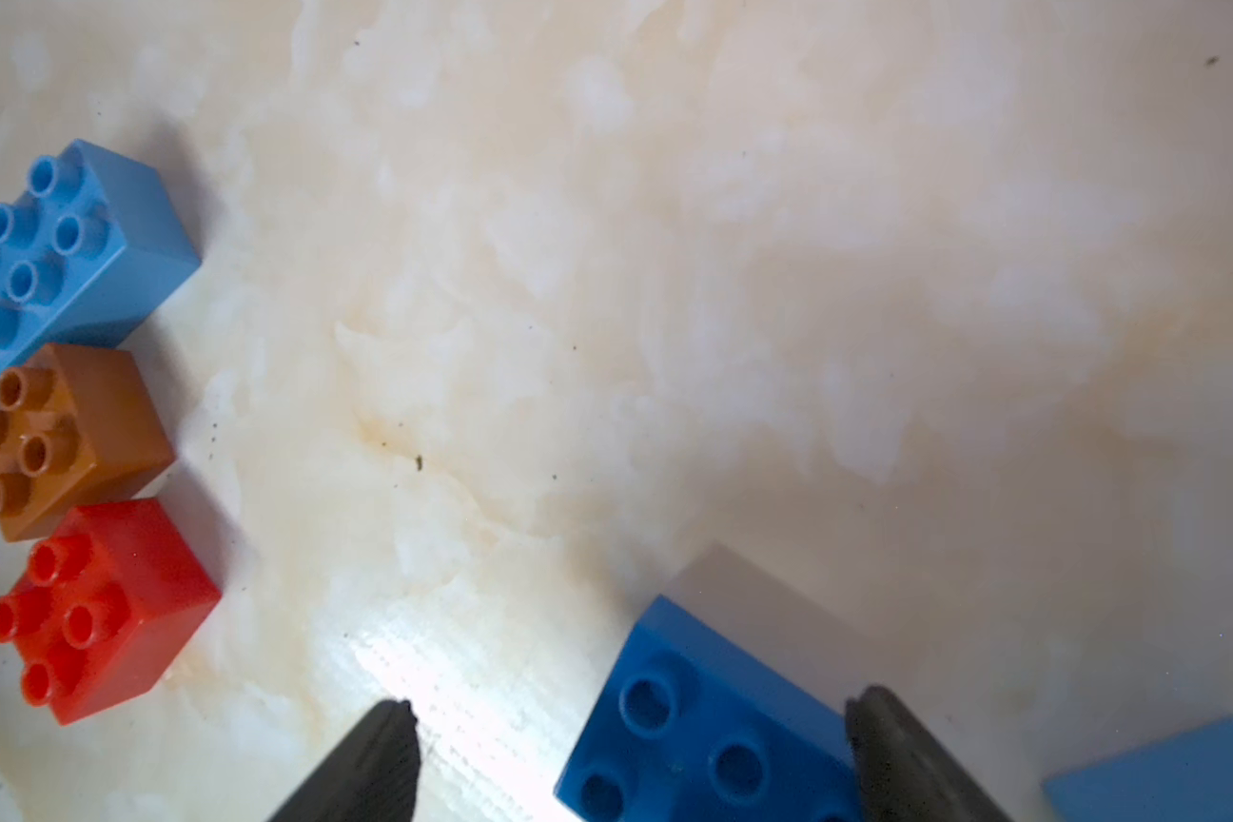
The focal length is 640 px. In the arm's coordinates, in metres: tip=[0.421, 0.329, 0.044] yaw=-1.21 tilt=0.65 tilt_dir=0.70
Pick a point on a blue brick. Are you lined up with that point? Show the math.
Blue brick: pixel (721, 770)
Spot straight below the gripper: (656, 718)
Offset right in the picture ≈ 0.011 m
Offset up in the picture ≈ -0.006 m
Picture right, in the arm's axes = (cos(yaw), sin(yaw)) = (cos(-1.21), sin(-1.21)) = (0.353, -0.936)
Picture up, in the arm's axes = (-sin(yaw), cos(yaw)) = (0.936, 0.353)
Move = offset right × picture right + offset up × picture up = 0.011 × (0.353, -0.936) + (-0.006) × (0.936, 0.353) = (-0.002, -0.012) m
Target = tip + move = (0.421, 0.329) + (-0.002, -0.012) = (0.419, 0.317) m
Distance to move = √((-0.002)² + (-0.012)²) = 0.012 m
Lined up (within 0.02 m)? 0.012 < 0.02, so yes
